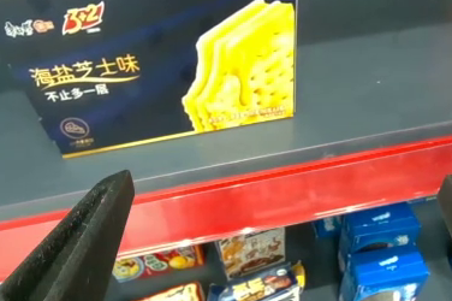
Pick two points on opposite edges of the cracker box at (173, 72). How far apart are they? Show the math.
True size ≈ 15.7 cm
Edges: (12, 72), (295, 72)
Apparent size = 295 − 12 = 283 px
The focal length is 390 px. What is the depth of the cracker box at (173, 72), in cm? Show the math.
Depth = focal length × true size ÷ apparent size = 390 × 15.7 ÷ 283 = 21.6 cm
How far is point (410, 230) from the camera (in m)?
0.55
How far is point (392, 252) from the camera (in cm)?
51.9
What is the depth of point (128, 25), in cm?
20.1
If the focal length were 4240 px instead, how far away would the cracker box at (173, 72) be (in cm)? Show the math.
Depth = focal length × true size ÷ apparent size = 4240 × 15.7 ÷ 283 = 235.2 cm
